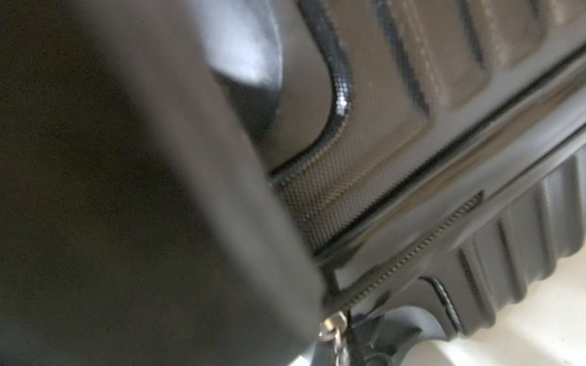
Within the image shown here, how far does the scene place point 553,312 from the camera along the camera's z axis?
0.412ft

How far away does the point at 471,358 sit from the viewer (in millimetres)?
136

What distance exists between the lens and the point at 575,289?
0.411 feet

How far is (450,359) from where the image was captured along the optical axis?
14.2cm

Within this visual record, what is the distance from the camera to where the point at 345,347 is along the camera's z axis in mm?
80

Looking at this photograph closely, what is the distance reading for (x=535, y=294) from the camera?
13.6 cm

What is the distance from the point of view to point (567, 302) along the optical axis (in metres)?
0.124

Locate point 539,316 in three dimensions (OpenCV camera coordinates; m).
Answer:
(0.134, 0.068, 0.128)

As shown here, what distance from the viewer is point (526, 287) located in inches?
5.24

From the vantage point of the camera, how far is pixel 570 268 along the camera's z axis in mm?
132

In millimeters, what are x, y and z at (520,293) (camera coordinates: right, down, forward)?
(126, 57, 133)

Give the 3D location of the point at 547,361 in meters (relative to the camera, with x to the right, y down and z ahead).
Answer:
(0.125, 0.082, 0.115)
